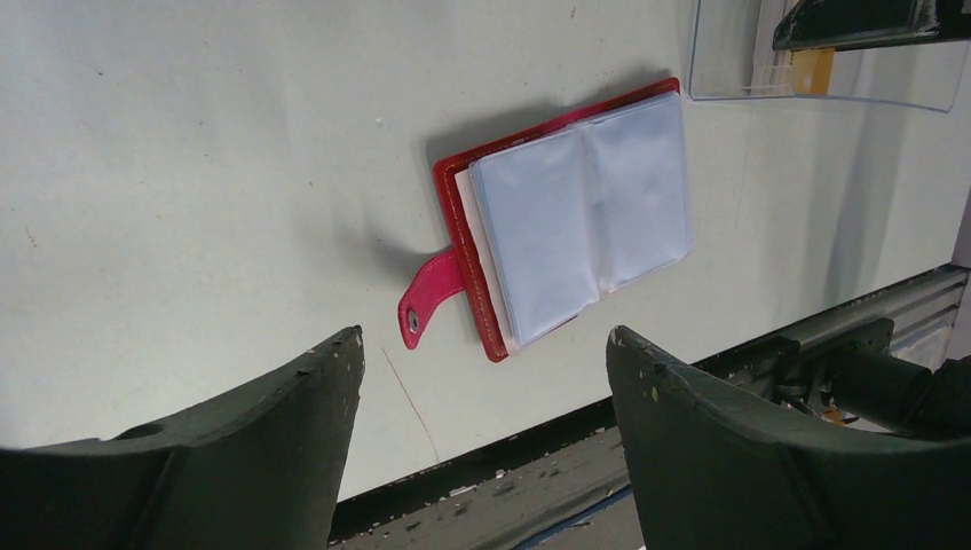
Tell me if the fingertips are on the left or right side of the red cover seen at (456, 163) as seen in the image. Return JSON.
Answer: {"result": "right"}
Out of reach or not: with a 50 mm straight-line reach from the fingertips, is the wallet out of reach? Return JSON.
Answer: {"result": true}
Would the fingertips end up beyond the red cover seen at (456, 163) if the gripper moved forward exactly 40 mm? Return JSON.
Answer: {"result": false}
